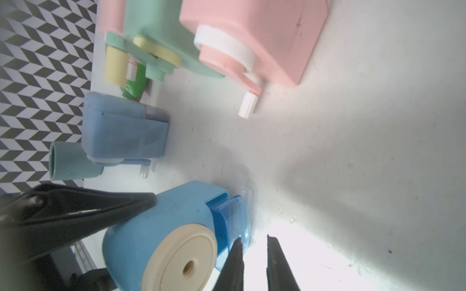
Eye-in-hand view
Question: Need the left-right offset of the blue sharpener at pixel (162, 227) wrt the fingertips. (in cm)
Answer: 6 to the left

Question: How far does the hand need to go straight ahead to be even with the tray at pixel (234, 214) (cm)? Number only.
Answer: 4

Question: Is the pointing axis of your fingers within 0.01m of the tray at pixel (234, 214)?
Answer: No

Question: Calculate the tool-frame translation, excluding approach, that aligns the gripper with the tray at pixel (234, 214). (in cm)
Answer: 1 to the left; 2 down

